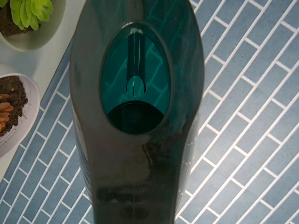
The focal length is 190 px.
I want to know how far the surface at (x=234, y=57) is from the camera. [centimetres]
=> Its depth is about 48.9 centimetres.
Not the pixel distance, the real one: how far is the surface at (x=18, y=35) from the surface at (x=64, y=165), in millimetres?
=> Roughly 374 millimetres in a straight line.
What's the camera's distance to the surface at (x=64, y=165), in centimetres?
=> It's 50.6 centimetres away.
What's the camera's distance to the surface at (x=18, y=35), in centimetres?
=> Depth: 22.4 centimetres.
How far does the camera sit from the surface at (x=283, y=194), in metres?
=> It's about 0.494 metres away.
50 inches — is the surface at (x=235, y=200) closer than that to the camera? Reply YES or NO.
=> YES
